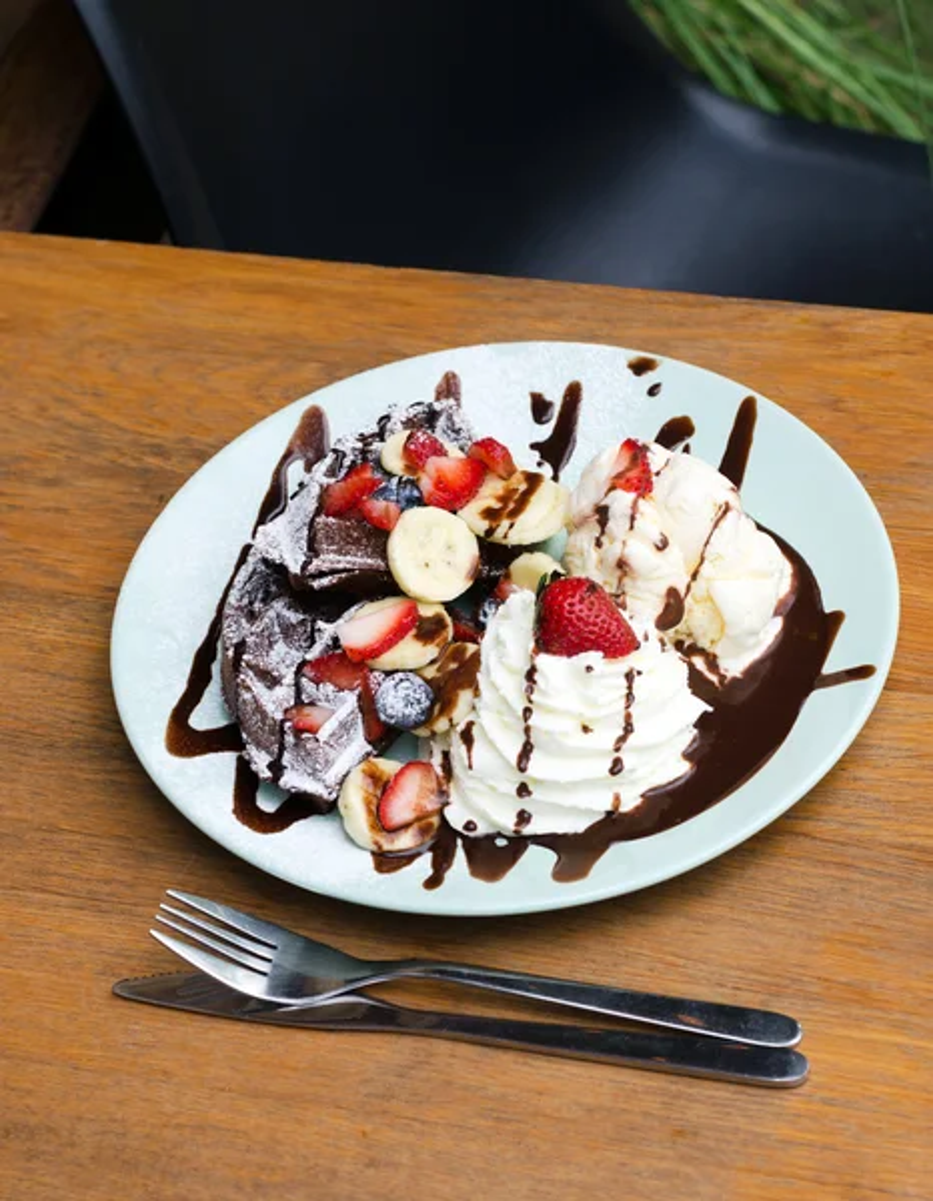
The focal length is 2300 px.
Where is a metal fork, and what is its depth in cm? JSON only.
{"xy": [343, 973], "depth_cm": 69.1}
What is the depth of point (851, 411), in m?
0.874
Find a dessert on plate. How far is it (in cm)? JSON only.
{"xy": [513, 643], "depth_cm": 74.4}
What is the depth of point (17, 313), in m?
0.990
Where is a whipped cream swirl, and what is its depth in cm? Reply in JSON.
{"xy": [565, 731], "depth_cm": 72.4}
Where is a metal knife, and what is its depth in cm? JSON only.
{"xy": [481, 1033], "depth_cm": 67.2}
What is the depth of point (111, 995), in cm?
70.6
